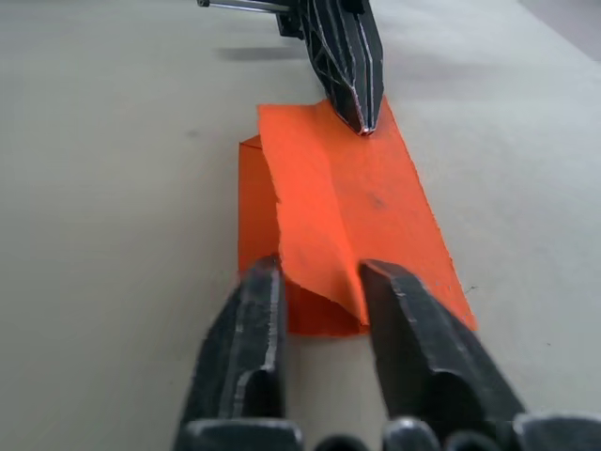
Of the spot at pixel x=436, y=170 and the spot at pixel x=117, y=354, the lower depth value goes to the spot at pixel x=117, y=354.
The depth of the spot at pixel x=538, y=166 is 0.172 m.
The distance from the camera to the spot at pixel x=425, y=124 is 0.178 m.
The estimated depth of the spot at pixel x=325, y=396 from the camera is 0.090 m.
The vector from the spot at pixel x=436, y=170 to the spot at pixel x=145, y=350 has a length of 0.129 m.
